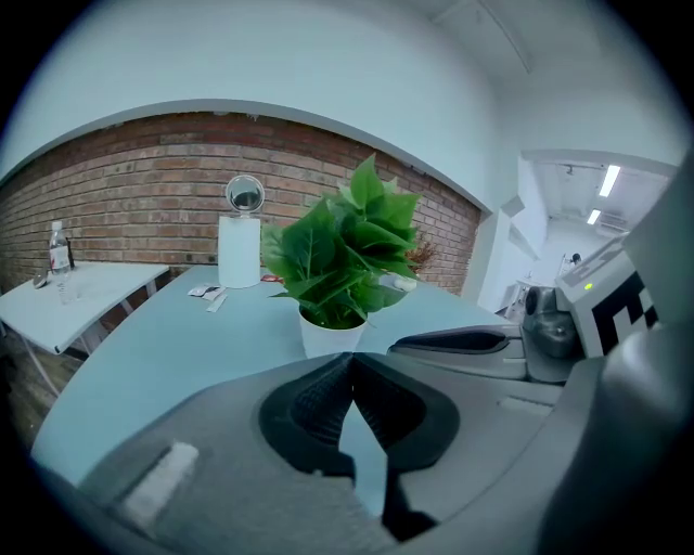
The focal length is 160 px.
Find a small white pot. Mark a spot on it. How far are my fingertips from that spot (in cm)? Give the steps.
Where the fingertips would meet: at (359, 350), depth ≈ 11.0 cm
Small white pot: at (321, 341), depth ≈ 21.0 cm
Forward = object depth − fingertip depth = 21.0 − 11.0 = 10.0 cm
Right of the fingertips ≈ -4.4 cm
Down from the fingertips ≈ 3.7 cm
Distance = √(forward² + right² + down²) = √(10.0² + (-4.4)² + 3.7²) = 11.5 cm
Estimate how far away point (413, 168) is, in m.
0.845
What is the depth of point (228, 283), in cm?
43.1
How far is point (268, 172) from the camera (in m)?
0.578
